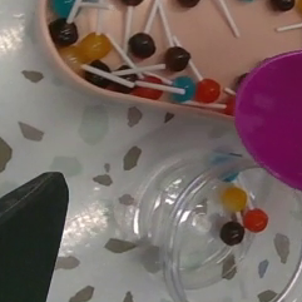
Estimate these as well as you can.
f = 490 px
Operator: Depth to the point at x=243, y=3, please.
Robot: 280 millimeters
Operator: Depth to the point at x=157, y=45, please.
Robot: 265 millimeters
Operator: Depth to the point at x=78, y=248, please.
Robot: 268 millimeters
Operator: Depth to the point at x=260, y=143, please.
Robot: 182 millimeters
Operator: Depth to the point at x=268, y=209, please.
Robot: 304 millimeters
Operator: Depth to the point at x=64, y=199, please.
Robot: 151 millimeters
